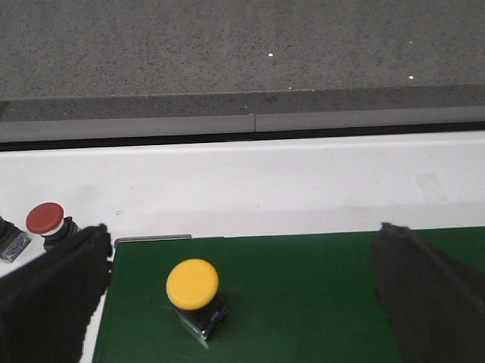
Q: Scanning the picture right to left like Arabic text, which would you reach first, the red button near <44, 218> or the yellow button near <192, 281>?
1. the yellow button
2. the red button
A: 1
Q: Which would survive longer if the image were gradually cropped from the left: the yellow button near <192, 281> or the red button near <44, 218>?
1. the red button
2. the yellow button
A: 2
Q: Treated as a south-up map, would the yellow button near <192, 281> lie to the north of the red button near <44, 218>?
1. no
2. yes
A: 2
